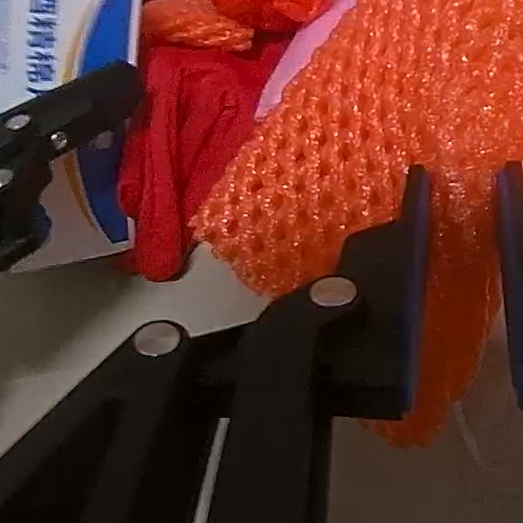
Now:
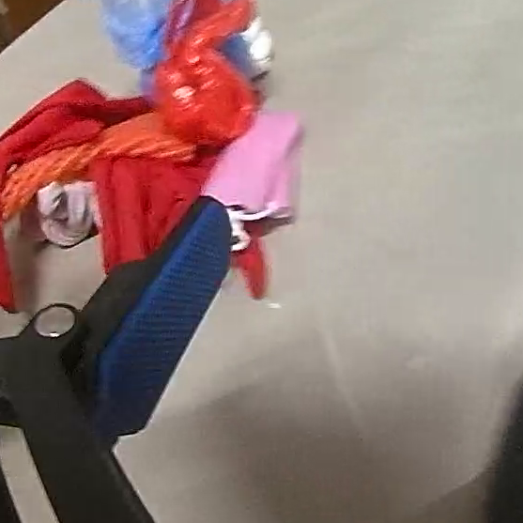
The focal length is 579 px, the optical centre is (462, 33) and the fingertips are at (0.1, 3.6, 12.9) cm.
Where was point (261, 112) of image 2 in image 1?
out of view
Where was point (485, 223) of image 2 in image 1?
out of view
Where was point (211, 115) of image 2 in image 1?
out of view
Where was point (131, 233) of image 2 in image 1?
[161, 156]
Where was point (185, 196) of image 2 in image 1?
[237, 103]
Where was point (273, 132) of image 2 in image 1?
[357, 15]
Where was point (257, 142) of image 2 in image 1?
[337, 26]
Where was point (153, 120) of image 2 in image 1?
out of view
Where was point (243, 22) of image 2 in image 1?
out of view
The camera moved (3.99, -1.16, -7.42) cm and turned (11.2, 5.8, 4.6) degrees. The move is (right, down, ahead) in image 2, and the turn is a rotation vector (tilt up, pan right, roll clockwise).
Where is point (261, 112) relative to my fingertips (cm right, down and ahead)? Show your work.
Same point in image 1: out of view, so can't triangulate
Estimated depth: about 31.5 cm
Right of the camera: about -11.5 cm
Down from the camera: about 4.5 cm
Offset = (right, down, depth) - fingertips = (-11.5, 4.5, 31.5) - (0.1, 3.6, 12.9) = (-11.6, 0.9, 18.6) cm
Between the fingers? no
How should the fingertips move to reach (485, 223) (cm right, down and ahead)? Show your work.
Same point in image 1: out of view, so can't triangulate
Estimated depth: about 26.2 cm
Right of the camera: about 1.1 cm
Down from the camera: about 8.9 cm
Offset = (right, down, depth) - fingertips = (1.1, 8.9, 26.2) - (0.1, 3.6, 12.9) = (1.0, 5.3, 13.3) cm
Between the fingers? no
